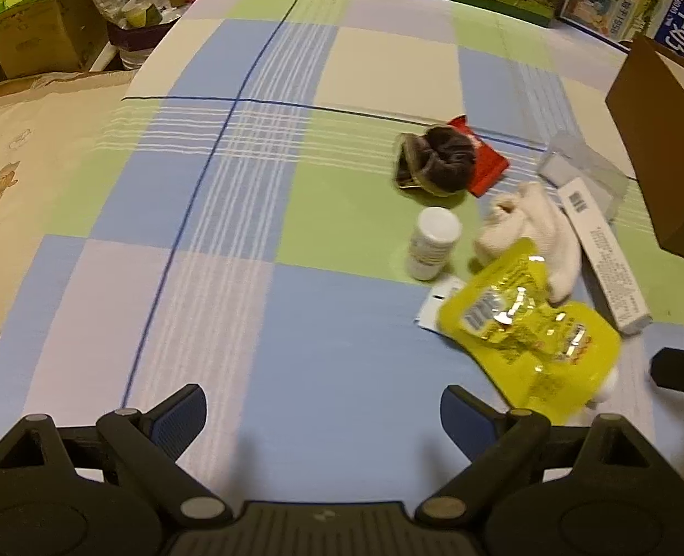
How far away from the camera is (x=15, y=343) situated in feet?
0.718

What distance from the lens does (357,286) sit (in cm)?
26.6

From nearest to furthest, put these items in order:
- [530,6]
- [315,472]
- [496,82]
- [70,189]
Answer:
[315,472], [70,189], [496,82], [530,6]

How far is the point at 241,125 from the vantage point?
1.103 ft

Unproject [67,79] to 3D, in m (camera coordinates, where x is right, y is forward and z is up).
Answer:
(-0.693, 0.793, 0.516)

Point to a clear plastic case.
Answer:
(584, 166)

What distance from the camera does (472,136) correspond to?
313mm

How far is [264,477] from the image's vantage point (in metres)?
0.201

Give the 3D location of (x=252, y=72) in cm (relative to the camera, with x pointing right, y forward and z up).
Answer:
(-8.9, 37.7, 21.1)

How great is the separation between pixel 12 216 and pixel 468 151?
770 mm

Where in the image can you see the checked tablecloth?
(235, 292)

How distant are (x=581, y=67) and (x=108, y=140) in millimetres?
608

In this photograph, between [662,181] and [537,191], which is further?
[662,181]

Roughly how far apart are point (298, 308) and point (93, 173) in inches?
8.58

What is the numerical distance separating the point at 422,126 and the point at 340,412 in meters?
0.260

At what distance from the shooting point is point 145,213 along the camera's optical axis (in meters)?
0.282

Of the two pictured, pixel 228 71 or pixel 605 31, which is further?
pixel 605 31

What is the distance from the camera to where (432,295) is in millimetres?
266

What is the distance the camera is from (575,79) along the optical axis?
44.5 centimetres

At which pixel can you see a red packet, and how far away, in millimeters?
[487,161], 315 millimeters
